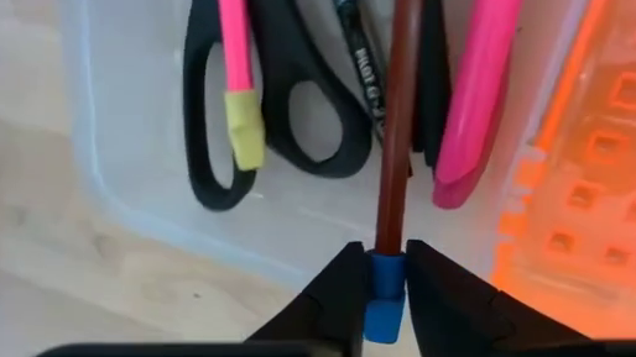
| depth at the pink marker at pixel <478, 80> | 10.8 centimeters. |
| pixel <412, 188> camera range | 14.2 centimeters. |
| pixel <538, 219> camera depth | 13.0 centimeters. |
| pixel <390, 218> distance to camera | 9.8 centimeters. |
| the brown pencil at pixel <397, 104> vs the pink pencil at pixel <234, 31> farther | The pink pencil. |
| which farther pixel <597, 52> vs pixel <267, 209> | Pixel <267, 209>. |
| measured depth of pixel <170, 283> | 20.1 centimeters. |
